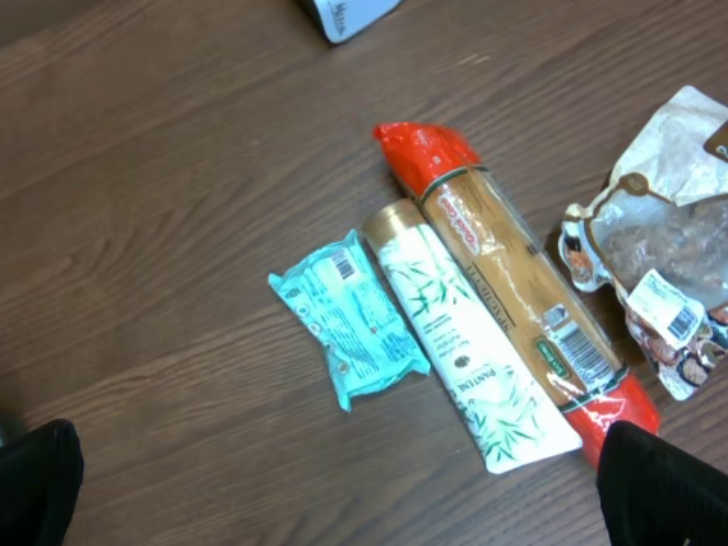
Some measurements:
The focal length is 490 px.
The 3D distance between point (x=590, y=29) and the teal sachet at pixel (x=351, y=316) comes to 0.335 m.
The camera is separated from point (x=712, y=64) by 0.436 m.
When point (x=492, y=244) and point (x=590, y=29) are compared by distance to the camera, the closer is point (x=492, y=244).
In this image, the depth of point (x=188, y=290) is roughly 0.426 m.
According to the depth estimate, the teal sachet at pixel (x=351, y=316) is 0.385 m from the camera.
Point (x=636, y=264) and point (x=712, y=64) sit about 0.205 m from each other.
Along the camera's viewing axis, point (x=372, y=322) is 0.384 m out.
